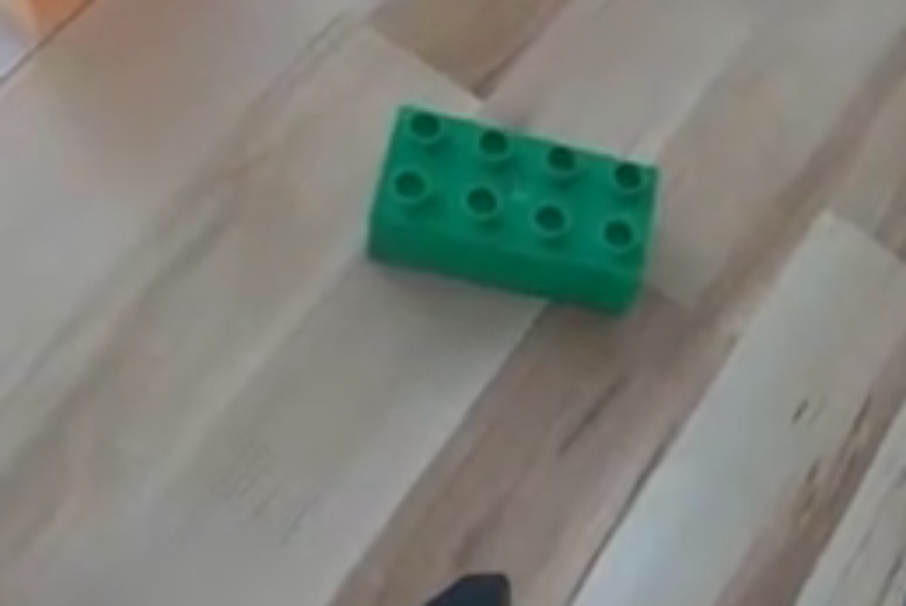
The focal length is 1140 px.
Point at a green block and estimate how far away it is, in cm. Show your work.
Position in the image: (512, 211)
Endpoints: (378, 180), (648, 241)
Apparent size = sqrt((648 - 378)**2 + (241 - 180)**2) = 277 px
Physical size ~ 6.3 cm
Distance = focal length * physical size / apparent size = 1140 * 6.3 / 277 = 25.9 cm
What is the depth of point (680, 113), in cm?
30.7
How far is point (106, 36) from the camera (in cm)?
27.9
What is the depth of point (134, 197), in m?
0.266
